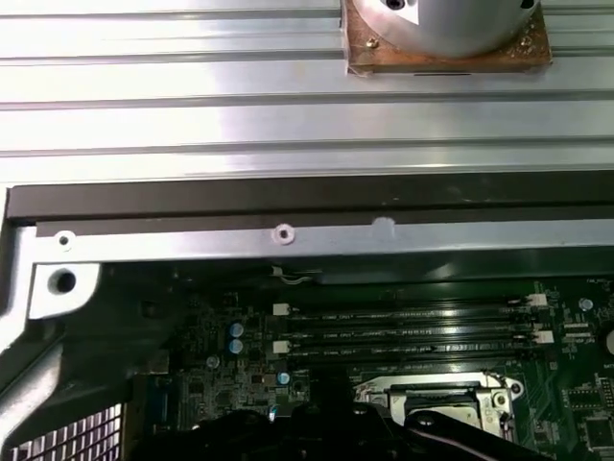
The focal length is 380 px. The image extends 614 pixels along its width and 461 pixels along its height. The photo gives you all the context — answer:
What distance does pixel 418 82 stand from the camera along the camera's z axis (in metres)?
0.29

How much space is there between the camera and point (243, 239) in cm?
8.7

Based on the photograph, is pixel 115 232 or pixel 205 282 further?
pixel 205 282

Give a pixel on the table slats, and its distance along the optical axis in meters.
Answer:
[193, 107], 0.285 meters

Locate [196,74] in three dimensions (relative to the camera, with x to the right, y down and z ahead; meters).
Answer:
(-0.084, -0.123, 0.291)

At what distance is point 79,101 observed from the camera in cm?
28.5

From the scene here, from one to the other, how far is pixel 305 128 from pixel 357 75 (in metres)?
0.06

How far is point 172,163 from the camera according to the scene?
0.901ft

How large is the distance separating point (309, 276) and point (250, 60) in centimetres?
18.2

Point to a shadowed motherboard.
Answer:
(222, 385)

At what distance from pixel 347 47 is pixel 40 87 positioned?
0.24 m

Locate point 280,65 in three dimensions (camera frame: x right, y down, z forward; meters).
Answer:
(-0.019, -0.130, 0.294)

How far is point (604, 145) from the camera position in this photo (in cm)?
28.2

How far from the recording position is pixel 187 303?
9.00 inches

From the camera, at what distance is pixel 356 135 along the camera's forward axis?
282 mm

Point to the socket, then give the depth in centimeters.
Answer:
(432, 392), 21.5 centimeters

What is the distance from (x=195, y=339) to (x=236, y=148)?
13.6 cm

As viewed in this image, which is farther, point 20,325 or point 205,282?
point 205,282

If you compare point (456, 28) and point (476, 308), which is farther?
point (456, 28)

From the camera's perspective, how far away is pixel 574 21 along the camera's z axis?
1.009ft
